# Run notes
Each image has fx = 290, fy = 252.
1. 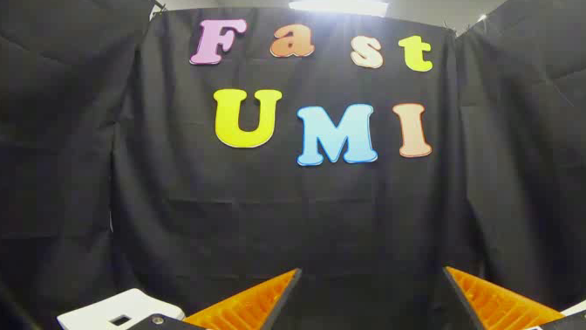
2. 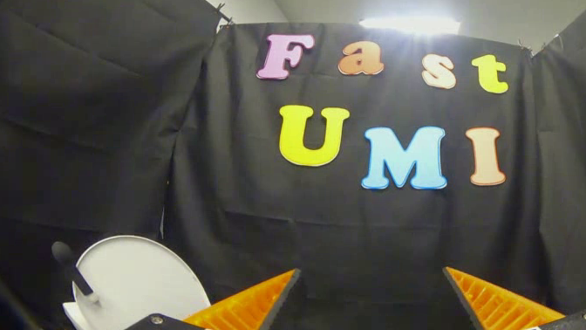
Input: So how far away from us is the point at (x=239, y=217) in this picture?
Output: About 1270 millimeters.
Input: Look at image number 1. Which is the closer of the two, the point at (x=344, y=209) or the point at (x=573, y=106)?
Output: The point at (x=573, y=106).
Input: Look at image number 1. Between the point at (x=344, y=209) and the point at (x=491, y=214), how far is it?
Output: About 608 millimeters.
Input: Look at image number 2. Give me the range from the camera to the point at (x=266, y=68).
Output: About 1515 millimeters.
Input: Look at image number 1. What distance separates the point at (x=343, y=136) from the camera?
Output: About 1303 millimeters.
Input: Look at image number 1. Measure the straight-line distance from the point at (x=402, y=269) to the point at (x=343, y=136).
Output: About 746 millimeters.
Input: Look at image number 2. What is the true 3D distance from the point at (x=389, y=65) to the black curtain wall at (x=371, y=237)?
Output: About 1004 millimeters.
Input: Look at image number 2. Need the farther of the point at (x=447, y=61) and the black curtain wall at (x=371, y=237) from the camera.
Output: The point at (x=447, y=61).
